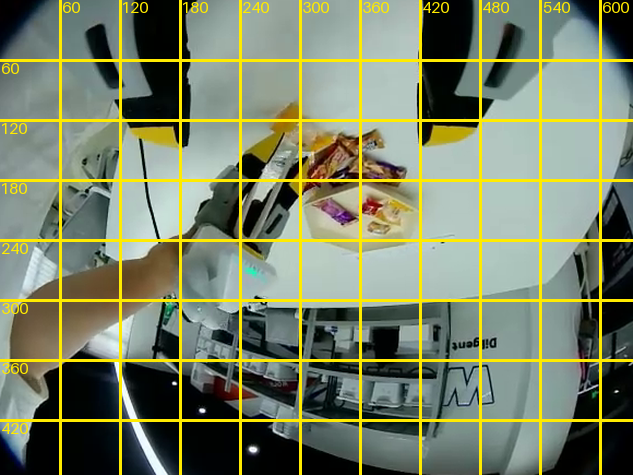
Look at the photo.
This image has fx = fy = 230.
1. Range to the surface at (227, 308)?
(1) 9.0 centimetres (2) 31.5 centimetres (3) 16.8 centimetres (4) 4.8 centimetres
(3)
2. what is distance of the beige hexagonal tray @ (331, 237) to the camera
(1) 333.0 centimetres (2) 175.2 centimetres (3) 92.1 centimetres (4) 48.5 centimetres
(4)
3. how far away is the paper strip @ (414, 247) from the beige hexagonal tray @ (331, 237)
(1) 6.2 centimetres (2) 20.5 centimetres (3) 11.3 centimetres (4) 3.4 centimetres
(2)
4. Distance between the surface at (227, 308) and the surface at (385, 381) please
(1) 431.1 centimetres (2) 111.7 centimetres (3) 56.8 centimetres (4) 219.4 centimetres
(4)
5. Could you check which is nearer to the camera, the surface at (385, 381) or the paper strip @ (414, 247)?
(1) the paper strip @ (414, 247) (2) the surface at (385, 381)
(1)
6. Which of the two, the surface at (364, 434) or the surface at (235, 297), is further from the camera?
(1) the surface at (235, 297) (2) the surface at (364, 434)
(2)
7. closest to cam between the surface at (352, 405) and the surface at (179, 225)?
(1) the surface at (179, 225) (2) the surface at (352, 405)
(1)
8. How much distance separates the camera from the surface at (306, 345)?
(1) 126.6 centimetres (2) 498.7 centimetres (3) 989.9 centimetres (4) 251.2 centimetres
(4)
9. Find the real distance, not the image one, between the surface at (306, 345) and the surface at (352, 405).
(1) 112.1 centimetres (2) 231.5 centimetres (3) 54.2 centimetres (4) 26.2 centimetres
(1)
